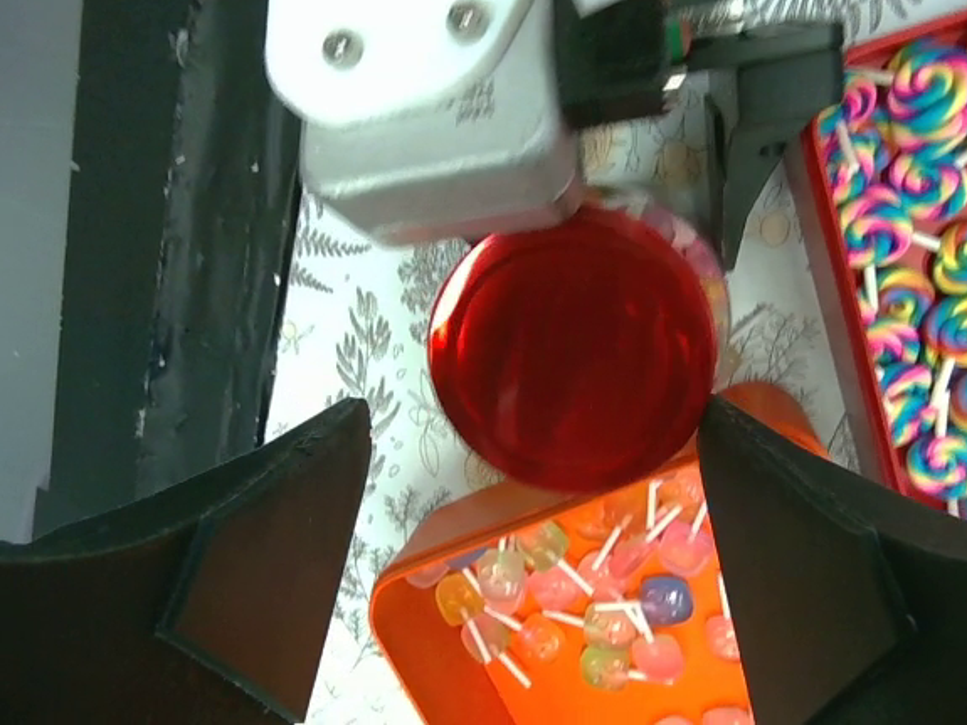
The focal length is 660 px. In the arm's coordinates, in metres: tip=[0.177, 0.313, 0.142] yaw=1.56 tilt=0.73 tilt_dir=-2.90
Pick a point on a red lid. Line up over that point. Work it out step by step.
Red lid: at (574, 342)
Where the gripper would land: (532, 413)
Offset right in the picture ≈ 0.010 m
Offset up in the picture ≈ 0.018 m
Picture right, in the arm's axes = (cos(yaw), sin(yaw)) = (cos(1.56), sin(1.56)) = (0.011, 1.000)
Picture up, in the arm's axes = (-sin(yaw), cos(yaw)) = (-1.000, 0.011)
Move = offset right × picture right + offset up × picture up = 0.010 × (0.011, 1.000) + 0.018 × (-1.000, 0.011) = (-0.018, 0.010) m
New position = tip + move = (0.177, 0.313) + (-0.018, 0.010) = (0.159, 0.323) m
Length of the move = √((-0.018)² + 0.010²) = 0.021 m
Lined up already (within 0.02 m)? 0.021 ≥ 0.02, so no
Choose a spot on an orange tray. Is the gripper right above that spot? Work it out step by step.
Orange tray: at (454, 690)
Where the gripper would land: (532, 413)
Offset right in the picture ≈ -0.058 m
Offset up in the picture ≈ -0.161 m
Picture right, in the arm's axes = (cos(yaw), sin(yaw)) = (cos(1.56), sin(1.56)) = (0.011, 1.000)
Picture up, in the arm's axes = (-sin(yaw), cos(yaw)) = (-1.000, 0.011)
Move = offset right × picture right + offset up × picture up = -0.058 × (0.011, 1.000) + (-0.161) × (-1.000, 0.011) = (0.160, -0.060) m
New position = tip + move = (0.177, 0.313) + (0.160, -0.060) = (0.337, 0.253) m
Length of the move = √(0.160² + (-0.060)²) = 0.171 m
Lined up (within 0.02 m)? 0.171 ≥ 0.02, so no
